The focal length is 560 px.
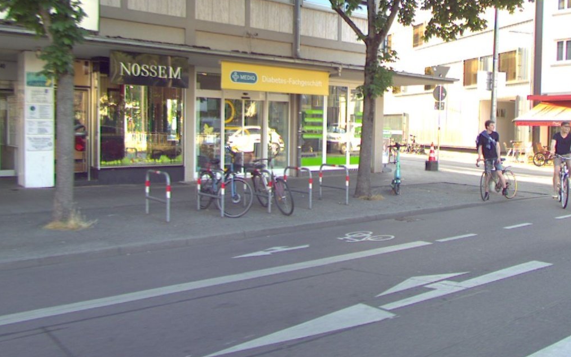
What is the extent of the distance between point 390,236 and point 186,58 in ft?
21.8

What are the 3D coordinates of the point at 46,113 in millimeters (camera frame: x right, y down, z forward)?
(-8735, -2320, 20587)

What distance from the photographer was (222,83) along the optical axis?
529 inches

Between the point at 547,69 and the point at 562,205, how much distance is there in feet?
74.6

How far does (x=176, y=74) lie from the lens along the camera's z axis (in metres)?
12.7

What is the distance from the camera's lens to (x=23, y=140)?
12272mm

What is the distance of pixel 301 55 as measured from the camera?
574 inches

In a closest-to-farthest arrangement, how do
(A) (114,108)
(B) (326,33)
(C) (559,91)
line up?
1. (A) (114,108)
2. (B) (326,33)
3. (C) (559,91)

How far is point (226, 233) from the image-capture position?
8.55m

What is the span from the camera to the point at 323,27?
17337mm

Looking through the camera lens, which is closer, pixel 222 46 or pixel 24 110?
pixel 24 110

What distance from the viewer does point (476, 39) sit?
37984mm

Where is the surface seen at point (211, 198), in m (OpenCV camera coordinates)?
(-1.38, 0.36, 10.57)

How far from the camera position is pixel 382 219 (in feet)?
33.7

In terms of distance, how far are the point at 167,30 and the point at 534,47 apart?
25395 mm

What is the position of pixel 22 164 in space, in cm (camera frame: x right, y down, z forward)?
(-582, -31, 1254)

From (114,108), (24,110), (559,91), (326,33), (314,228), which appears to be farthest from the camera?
(559,91)

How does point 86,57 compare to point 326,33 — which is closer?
point 86,57

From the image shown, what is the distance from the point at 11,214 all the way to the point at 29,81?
387 centimetres

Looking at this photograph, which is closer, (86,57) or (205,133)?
(86,57)

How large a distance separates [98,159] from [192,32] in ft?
13.1

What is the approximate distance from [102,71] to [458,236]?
9.10 meters

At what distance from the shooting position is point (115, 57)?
38.9ft
